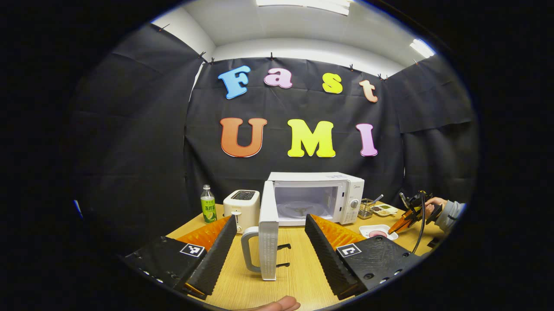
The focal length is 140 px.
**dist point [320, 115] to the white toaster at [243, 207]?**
84.1 centimetres

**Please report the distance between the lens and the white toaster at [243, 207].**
43.0 centimetres

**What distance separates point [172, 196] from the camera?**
62.8 centimetres

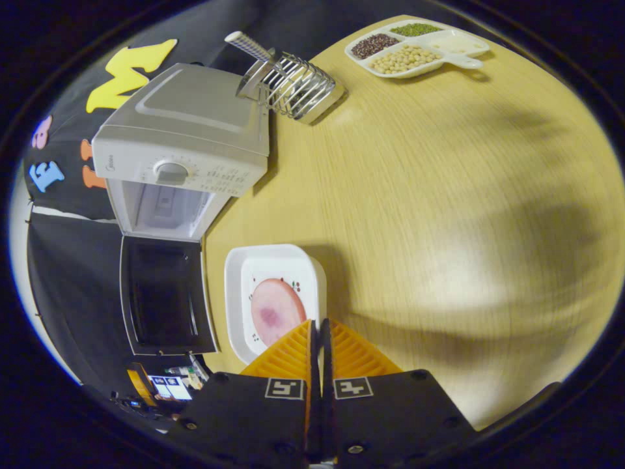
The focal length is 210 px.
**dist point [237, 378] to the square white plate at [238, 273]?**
19.8 centimetres

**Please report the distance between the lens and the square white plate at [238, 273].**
24.8 centimetres

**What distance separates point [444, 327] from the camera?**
9.5 centimetres

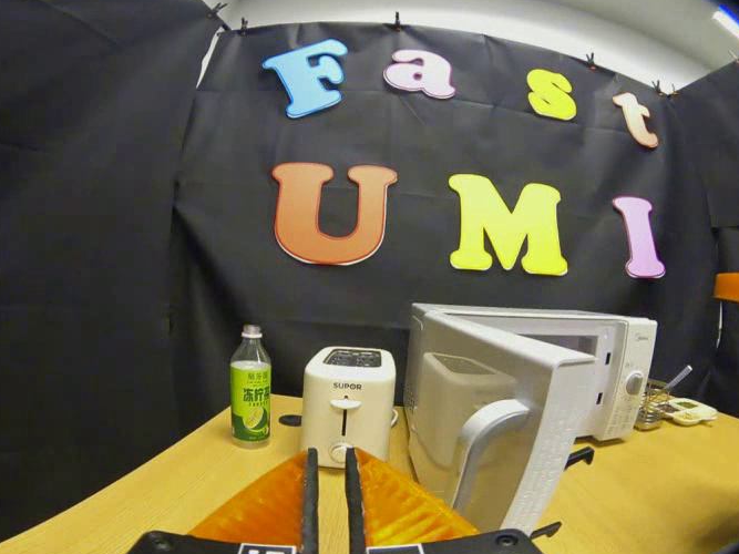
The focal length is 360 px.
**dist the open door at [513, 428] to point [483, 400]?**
6.1 centimetres

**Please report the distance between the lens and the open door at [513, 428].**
15.9 centimetres

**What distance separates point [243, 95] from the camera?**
81.6 centimetres

